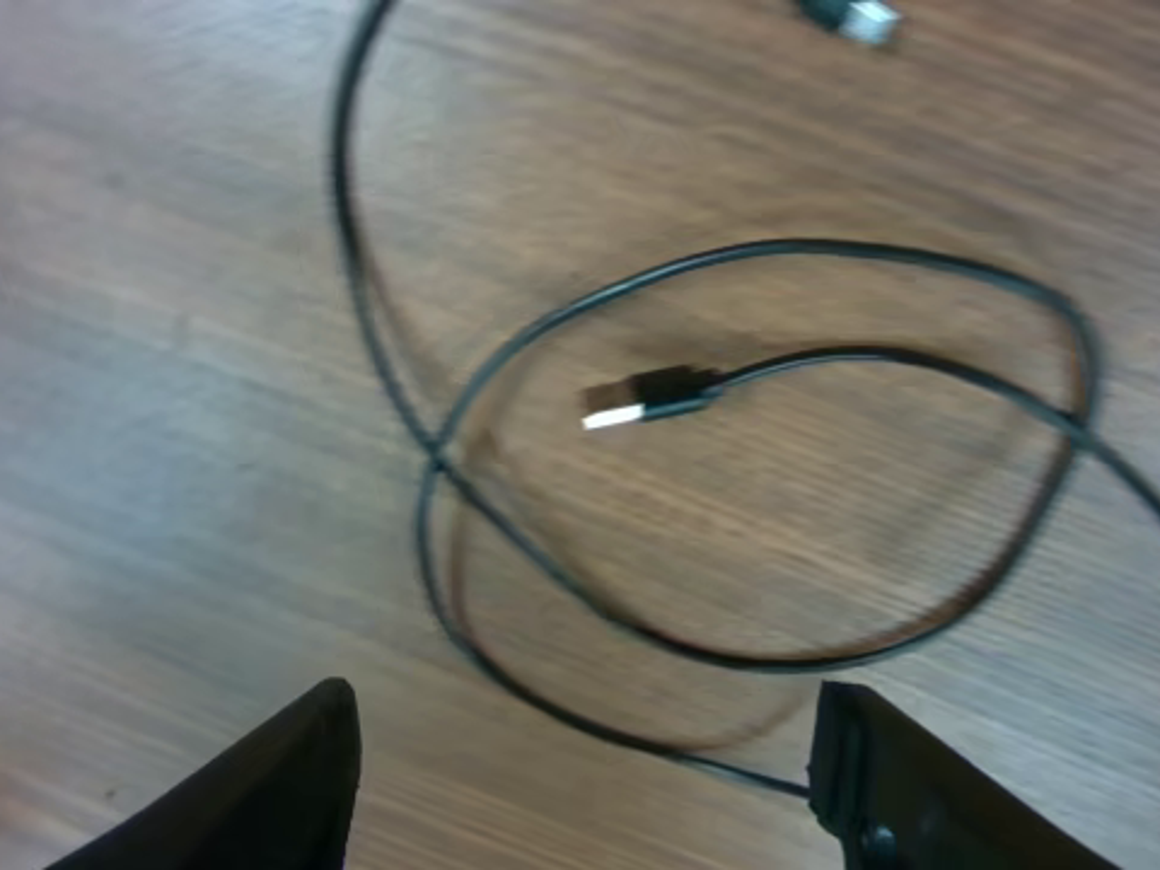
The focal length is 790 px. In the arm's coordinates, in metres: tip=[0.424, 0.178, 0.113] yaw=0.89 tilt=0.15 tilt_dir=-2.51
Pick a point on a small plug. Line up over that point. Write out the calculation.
Small plug: at (663, 395)
Where the gripper would land: (668, 400)
Offset right in the image ≈ -0.001 m
Offset up in the image ≈ 0.001 m
Image right, in the arm's axes = (cos(yaw), sin(yaw)) = (cos(0.89), sin(0.89)) = (0.629, 0.777)
Image up, in the arm's axes = (-sin(yaw), cos(yaw)) = (-0.777, 0.629)
Move = offset right · image right + offset up · image up = -0.001 · (0.629, 0.777) + 0.001 · (-0.777, 0.629) = (-0.001, 0.000) m
Target = tip + move = (0.424, 0.178) + (-0.001, 0.000) = (0.423, 0.178) m
Length of the move = √((-0.001)² + 0.000²) = 0.001 m
Lined up already (within 0.02 m)? 0.001 < 0.02, so yes
